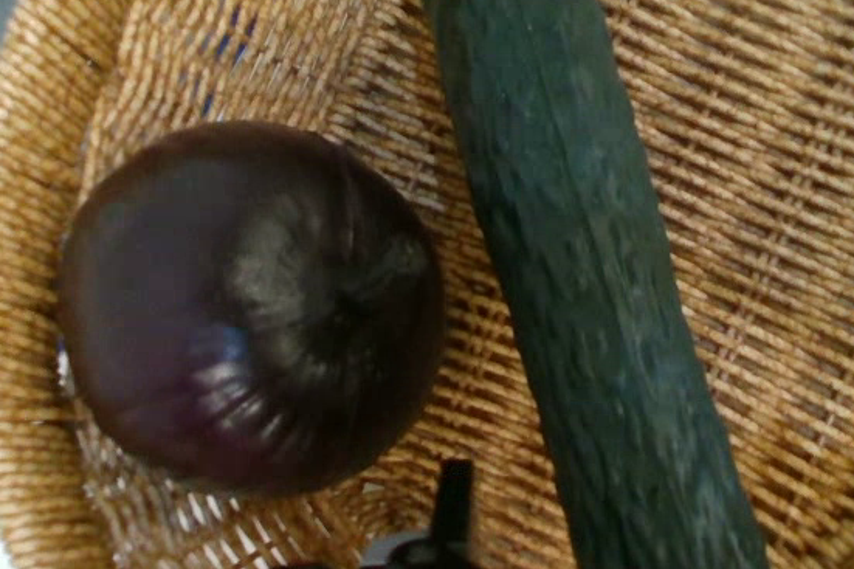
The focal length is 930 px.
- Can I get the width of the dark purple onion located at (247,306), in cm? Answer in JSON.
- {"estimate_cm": 7.6}
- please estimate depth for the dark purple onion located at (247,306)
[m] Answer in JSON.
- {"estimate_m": 0.177}
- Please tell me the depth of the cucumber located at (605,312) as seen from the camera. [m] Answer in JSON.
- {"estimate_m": 0.182}
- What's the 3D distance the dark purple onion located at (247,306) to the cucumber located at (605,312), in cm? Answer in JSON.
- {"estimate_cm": 6.8}
